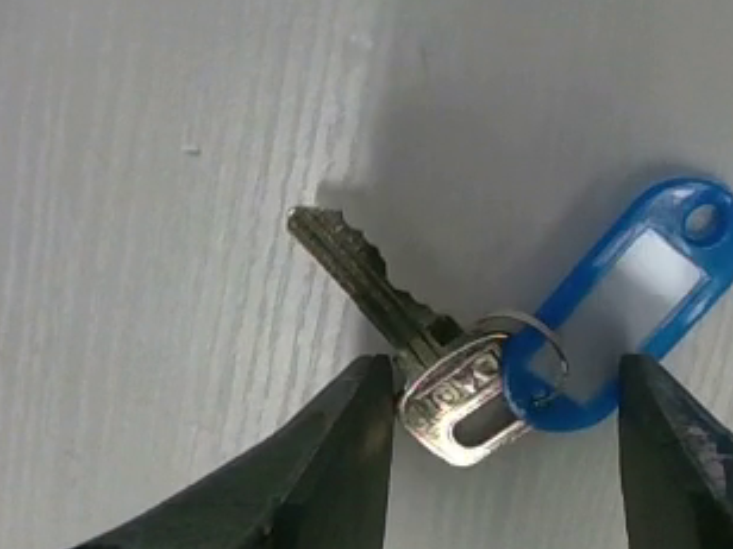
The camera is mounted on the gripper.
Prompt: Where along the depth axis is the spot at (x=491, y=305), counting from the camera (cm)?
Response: 15.0 cm

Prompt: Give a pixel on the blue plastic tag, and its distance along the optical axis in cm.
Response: (x=634, y=293), 14.4 cm

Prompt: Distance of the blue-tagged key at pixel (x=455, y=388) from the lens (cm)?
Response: 15.1 cm

